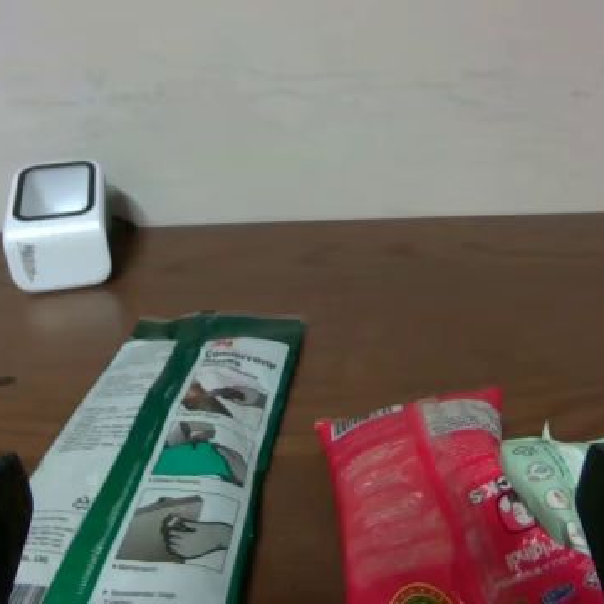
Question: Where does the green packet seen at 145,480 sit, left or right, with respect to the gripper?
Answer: left

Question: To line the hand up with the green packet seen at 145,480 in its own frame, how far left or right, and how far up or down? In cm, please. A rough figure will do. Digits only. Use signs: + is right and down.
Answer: [-8, 13]

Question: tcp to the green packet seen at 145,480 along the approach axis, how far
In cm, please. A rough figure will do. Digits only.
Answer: 14

